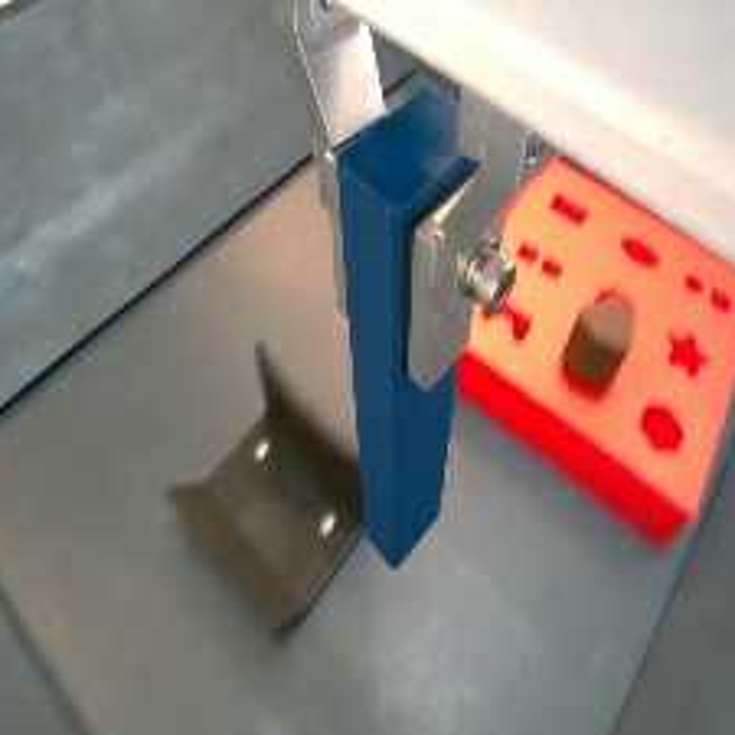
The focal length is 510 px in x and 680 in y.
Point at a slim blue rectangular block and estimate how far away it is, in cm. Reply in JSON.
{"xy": [409, 161], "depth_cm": 11.9}
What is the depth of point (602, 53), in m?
0.065
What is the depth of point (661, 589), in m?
0.406
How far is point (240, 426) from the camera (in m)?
0.451
